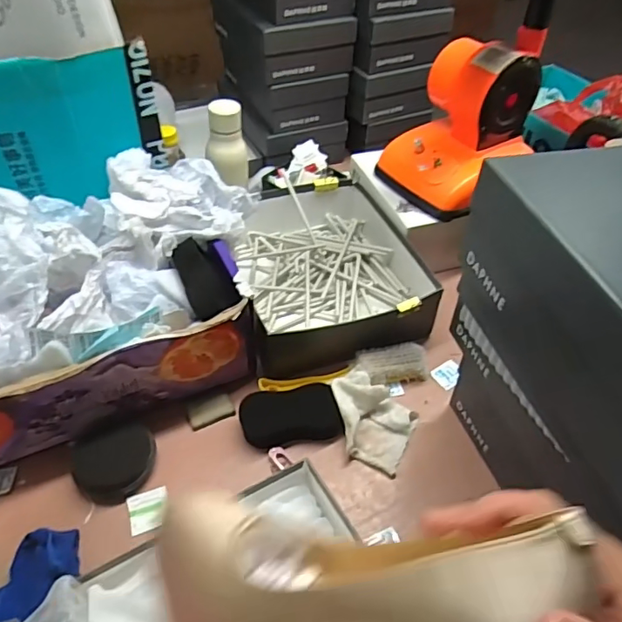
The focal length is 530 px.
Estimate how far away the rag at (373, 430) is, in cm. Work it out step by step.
Edge pixels: (330, 383), (415, 425)
Physical size ≈ 11.8 cm
Size in pixels = sqrt((415 - 330)^2 + (425 - 383)^2) = 95 px
Distance from the camera = focal length * physical size / size in pixels = 530 * 11.8 / 95 = 65.8 cm
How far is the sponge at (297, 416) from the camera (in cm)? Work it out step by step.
Edge pixels: (240, 424), (339, 409)
Physical size ≈ 12.6 cm
Size in pixels = sqrt((339 - 240)^2 + (424 - 409)^2) = 100 px
Distance from the camera = focal length * physical size / size in pixels = 530 * 12.6 / 100 = 66.8 cm
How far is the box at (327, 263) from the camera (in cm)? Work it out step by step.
Edge pixels: (252, 322), (442, 288)
Physical size ≈ 29.9 cm
Size in pixels = sqrt((442 - 252)^2 + (322 - 288)^2) = 193 px
Distance from the camera = focal length * physical size / size in pixels = 530 * 29.9 / 193 = 82.1 cm
